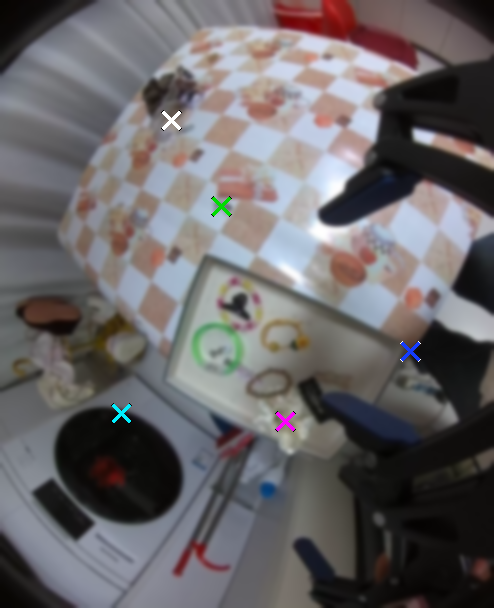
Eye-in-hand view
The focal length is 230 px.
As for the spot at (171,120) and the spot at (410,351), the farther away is the spot at (171,120).
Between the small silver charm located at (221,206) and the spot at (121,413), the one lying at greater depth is the spot at (121,413).
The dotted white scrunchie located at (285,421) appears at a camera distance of 31.6 centimetres.
